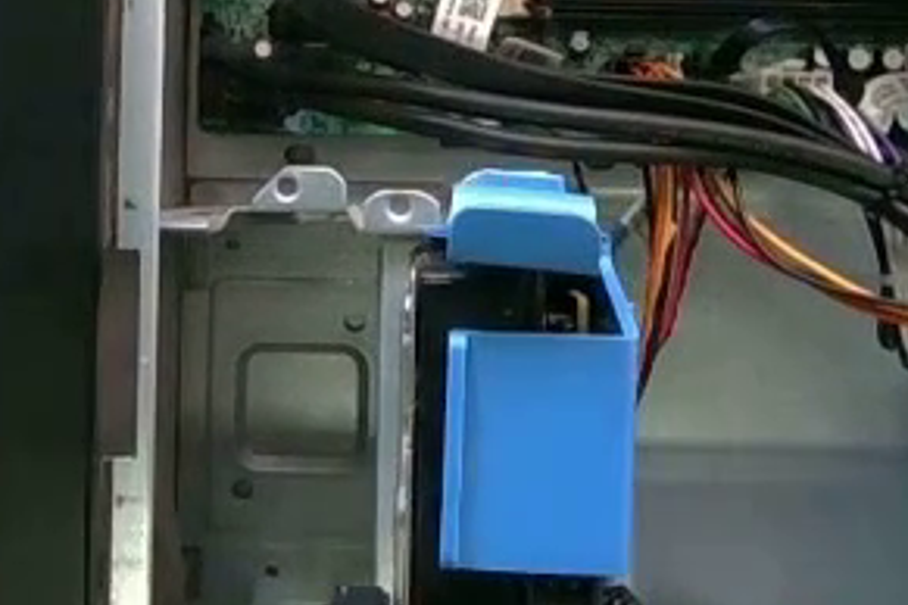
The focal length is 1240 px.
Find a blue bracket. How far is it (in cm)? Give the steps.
Position in the image: (538, 403)
Edges: (447, 373), (634, 377)
Size in pixels = √((634 − 447)² + (377 − 373)²) = 187 px
True size ≈ 2.0 cm
Depth = focal length × true size ÷ size in pixels = 1240 × 2.0 ÷ 187 = 13.3 cm
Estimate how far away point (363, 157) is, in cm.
34.0
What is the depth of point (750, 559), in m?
0.353
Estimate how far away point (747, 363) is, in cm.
35.6
